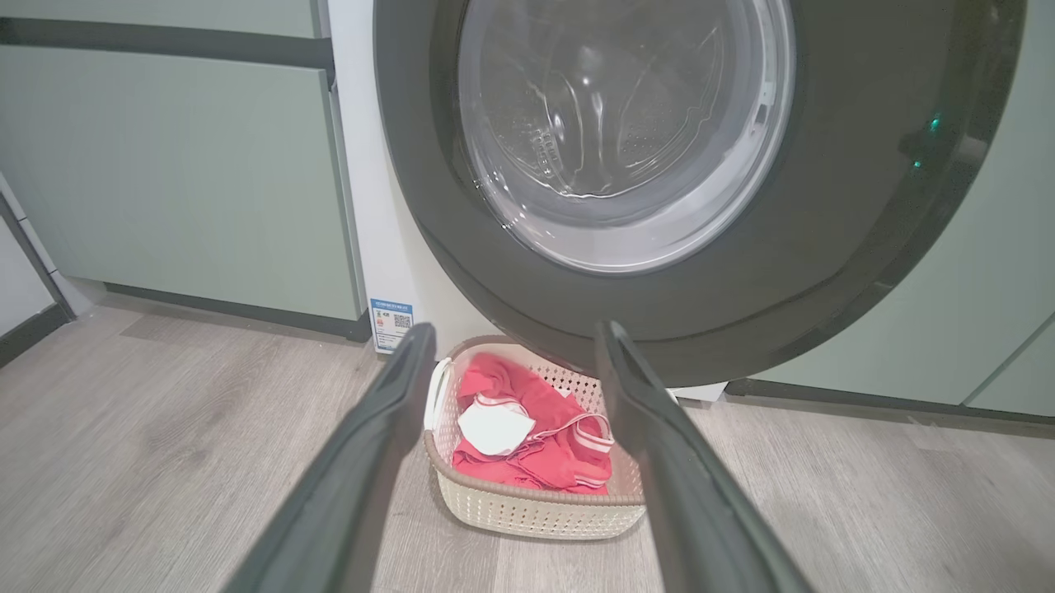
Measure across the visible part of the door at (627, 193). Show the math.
Physical size ≈ 48.7 cm
Endpoints: (403, 193), (966, 193)
Size in the image = 966 − 403 = 563 px
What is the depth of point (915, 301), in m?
0.567
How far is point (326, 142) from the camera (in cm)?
50.9
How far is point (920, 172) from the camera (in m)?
0.209
